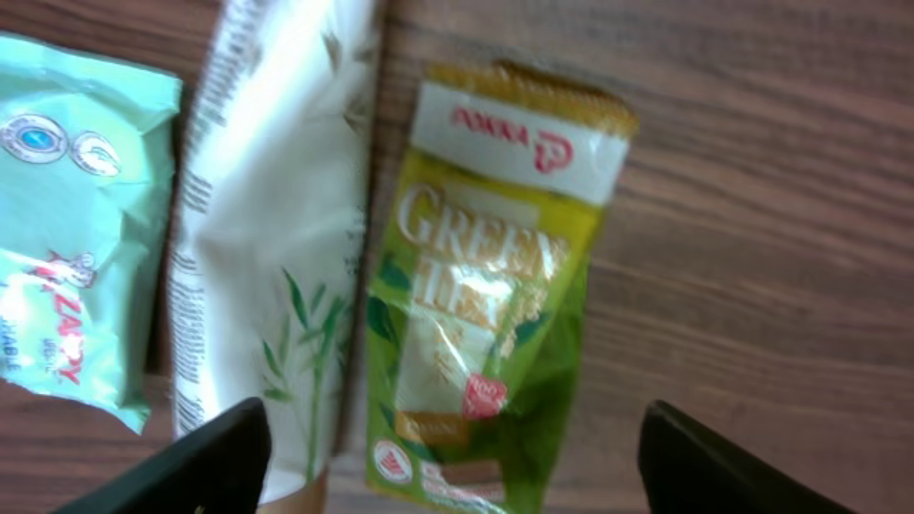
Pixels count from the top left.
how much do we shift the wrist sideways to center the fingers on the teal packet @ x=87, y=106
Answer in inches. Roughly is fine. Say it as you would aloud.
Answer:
left: four inches
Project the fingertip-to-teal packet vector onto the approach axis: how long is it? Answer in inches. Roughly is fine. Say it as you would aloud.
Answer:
three inches
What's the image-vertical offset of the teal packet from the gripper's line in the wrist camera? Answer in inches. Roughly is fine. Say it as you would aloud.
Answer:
up: two inches
